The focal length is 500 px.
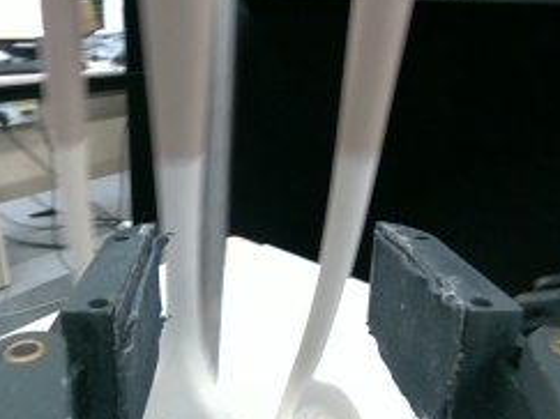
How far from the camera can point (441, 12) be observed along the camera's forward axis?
1.14m

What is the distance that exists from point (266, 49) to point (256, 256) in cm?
84.5

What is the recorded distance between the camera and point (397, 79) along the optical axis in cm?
122.1

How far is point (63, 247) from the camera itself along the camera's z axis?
1.98 meters

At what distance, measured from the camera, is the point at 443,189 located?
1.23m

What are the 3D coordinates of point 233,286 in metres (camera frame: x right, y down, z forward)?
(-0.059, 0.097, 0.620)

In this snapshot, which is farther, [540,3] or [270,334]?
[540,3]

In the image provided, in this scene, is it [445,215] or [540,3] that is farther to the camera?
[445,215]

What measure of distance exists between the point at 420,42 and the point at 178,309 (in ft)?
3.69

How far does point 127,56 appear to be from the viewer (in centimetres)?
136.7

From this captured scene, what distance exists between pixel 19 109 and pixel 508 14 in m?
1.37

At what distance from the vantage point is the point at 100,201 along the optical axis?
2.04m

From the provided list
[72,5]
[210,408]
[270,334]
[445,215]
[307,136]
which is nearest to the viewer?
[72,5]

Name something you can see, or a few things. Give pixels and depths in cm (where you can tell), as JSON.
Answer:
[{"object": "cream perforated skimmer spoon", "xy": [349, 180]}, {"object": "pale slotted spatula", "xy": [183, 180], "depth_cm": 16.0}]

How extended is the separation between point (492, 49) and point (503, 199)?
12.57 inches

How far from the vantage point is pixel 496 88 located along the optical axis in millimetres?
1113

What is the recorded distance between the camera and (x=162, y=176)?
0.528 feet

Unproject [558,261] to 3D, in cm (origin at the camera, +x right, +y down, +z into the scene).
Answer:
(58.8, 11.2, 112.9)
